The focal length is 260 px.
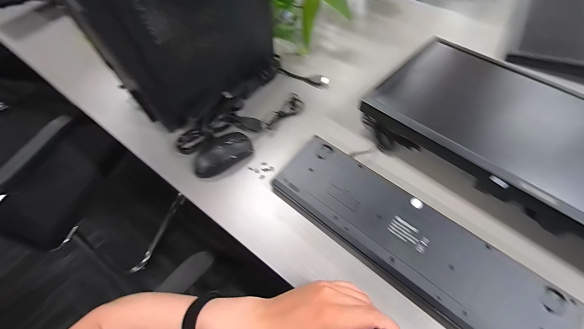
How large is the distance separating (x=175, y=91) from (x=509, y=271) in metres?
0.591

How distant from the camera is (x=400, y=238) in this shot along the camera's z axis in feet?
1.239

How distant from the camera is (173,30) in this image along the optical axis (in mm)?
404

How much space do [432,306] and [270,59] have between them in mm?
528

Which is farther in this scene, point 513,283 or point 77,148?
point 77,148

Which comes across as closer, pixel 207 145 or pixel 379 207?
pixel 379 207

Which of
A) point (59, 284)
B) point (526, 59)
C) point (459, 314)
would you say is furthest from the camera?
point (59, 284)

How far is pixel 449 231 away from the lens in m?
0.374

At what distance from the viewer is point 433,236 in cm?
37.3

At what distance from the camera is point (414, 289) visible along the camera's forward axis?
0.353 m

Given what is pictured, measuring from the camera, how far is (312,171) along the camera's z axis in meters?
0.435

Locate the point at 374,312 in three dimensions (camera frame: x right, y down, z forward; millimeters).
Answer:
(78, 139, 247)

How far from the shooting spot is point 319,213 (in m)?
0.410

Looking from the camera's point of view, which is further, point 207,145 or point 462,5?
point 462,5

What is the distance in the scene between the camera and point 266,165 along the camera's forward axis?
1.557 feet

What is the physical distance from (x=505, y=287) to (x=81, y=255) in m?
1.440

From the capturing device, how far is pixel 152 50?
412 mm

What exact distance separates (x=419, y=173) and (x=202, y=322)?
411 millimetres

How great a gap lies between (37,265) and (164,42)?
1.262 metres

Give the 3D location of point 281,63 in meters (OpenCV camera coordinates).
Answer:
(-0.024, -0.232, 0.601)

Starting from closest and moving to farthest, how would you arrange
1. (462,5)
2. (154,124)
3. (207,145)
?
1. (207,145)
2. (154,124)
3. (462,5)

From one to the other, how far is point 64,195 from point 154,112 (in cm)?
67.0

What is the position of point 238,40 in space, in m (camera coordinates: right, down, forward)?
(-0.098, -0.224, 0.474)
